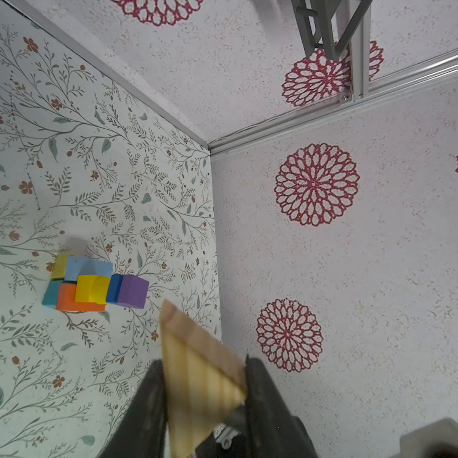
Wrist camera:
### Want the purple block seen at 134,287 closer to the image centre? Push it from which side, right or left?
left

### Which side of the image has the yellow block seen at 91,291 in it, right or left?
left

